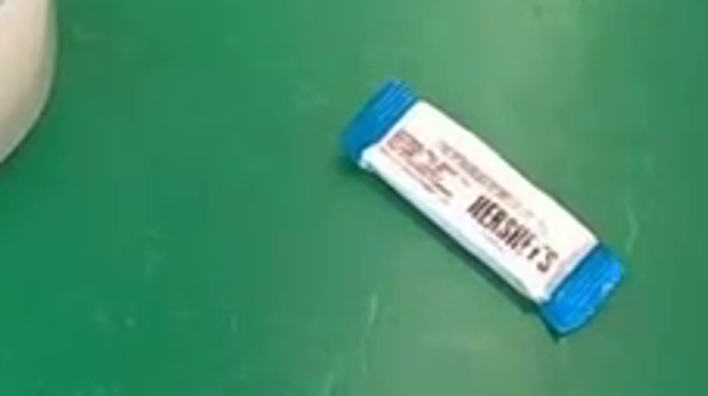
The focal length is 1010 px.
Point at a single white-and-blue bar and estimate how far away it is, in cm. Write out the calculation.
Position in the image: (488, 210)
Edges: (365, 107), (601, 306)
Size in pixels = √((601 - 365)² + (306 - 107)²) = 309 px
Physical size ≈ 9.6 cm
Depth = focal length · physical size / size in pixels = 1010 · 9.6 / 309 = 31.4 cm
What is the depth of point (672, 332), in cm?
31.2
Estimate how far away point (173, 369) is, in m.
0.289
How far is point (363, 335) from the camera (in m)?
0.299
